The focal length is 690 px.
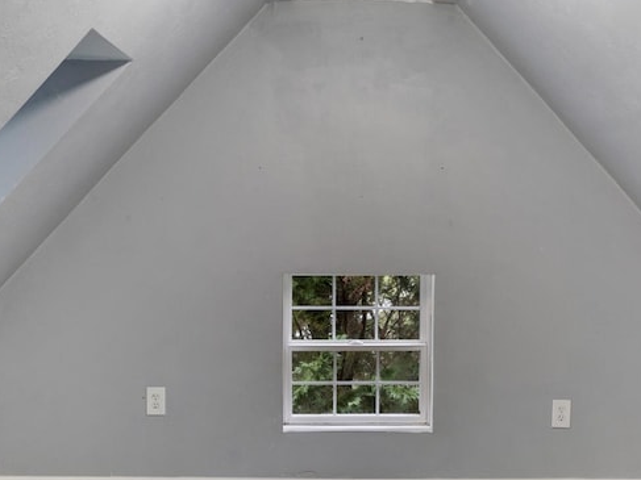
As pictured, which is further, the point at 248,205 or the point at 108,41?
the point at 248,205

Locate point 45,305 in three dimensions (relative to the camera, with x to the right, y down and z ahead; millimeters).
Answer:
(-1243, 297, 3146)

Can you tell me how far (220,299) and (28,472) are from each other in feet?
3.82

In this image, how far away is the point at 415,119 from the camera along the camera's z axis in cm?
310

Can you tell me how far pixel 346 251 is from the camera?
10.3ft

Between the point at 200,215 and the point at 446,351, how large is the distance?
50.5 inches

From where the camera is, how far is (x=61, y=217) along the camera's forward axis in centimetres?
308

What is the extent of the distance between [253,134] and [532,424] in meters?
1.83

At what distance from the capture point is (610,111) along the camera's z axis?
8.39 feet

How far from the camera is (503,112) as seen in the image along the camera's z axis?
3.10 metres

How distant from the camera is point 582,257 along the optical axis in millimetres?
3089

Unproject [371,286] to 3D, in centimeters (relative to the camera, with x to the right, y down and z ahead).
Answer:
(25, 22, 333)

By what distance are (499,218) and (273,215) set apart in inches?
40.6

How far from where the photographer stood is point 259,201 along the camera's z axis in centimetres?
313

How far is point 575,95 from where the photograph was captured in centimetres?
271

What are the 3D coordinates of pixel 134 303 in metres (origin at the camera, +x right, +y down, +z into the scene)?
(-0.84, 0.29, 3.15)

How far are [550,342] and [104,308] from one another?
2038mm

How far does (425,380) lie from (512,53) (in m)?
1.54

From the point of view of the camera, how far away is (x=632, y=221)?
308 cm

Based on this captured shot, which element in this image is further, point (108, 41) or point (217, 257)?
point (217, 257)
